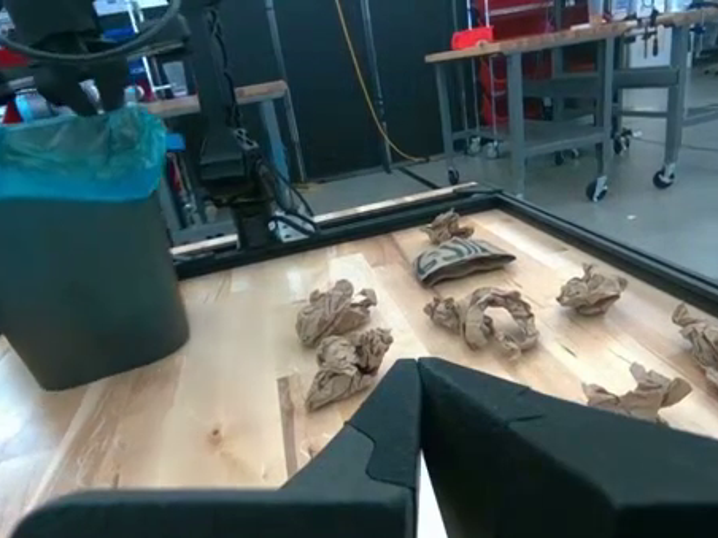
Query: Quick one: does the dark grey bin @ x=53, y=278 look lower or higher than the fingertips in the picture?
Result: Higher.
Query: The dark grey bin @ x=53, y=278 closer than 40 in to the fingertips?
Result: Yes.
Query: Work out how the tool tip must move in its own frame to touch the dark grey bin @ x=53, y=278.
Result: Left by 10.9 in, down by 3.4 in, forward by 12.3 in.
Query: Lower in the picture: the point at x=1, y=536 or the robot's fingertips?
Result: The point at x=1, y=536.
